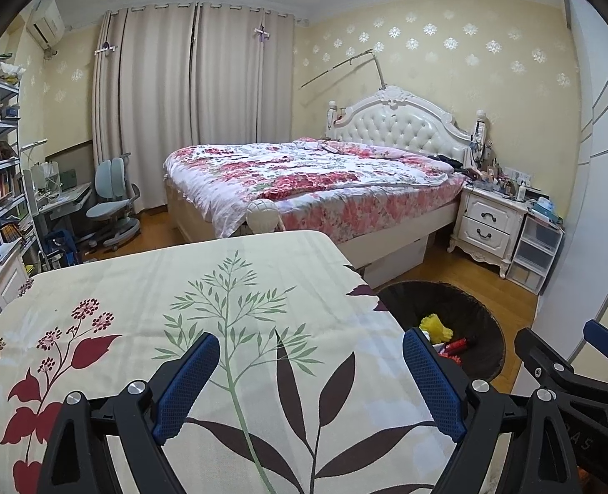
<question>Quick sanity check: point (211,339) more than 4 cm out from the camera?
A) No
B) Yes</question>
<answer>B)</answer>
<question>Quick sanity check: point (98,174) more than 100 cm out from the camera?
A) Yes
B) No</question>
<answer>A)</answer>
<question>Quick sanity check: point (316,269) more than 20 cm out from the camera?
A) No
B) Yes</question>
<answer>B)</answer>
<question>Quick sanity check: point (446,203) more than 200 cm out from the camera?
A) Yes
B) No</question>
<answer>B)</answer>
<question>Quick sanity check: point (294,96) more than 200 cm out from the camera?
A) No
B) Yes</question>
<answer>B)</answer>
